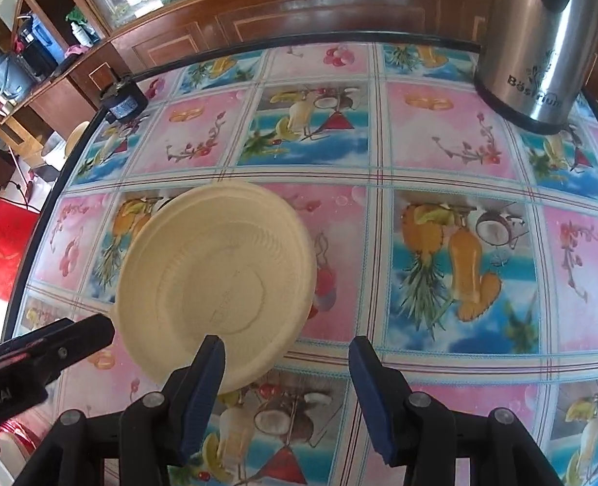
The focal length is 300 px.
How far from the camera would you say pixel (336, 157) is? approx. 25.5cm
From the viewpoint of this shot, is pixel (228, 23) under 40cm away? nope
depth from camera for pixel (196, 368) approx. 8.8cm
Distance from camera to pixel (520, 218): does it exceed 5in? yep
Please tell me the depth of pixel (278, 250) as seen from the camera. approx. 22.5cm
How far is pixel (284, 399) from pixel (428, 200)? approx. 18.1cm
